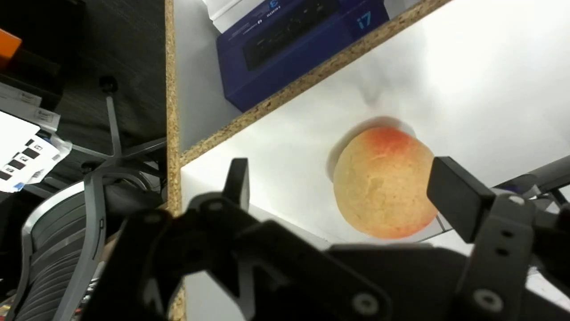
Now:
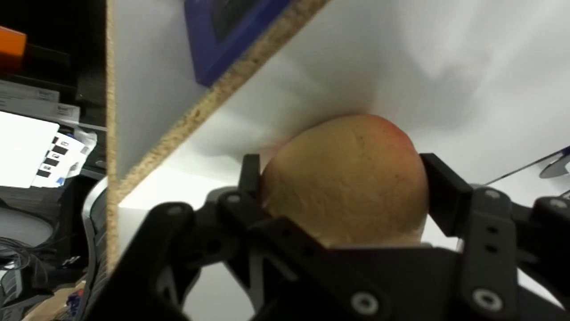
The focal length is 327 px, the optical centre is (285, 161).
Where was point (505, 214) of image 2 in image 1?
on the gripper
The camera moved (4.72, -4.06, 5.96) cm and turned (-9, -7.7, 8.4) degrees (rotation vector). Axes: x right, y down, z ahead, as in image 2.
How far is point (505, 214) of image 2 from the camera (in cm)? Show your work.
Same point in image 1: it moves with the camera, so can't triangulate
Estimated depth ≈ 10.4 cm
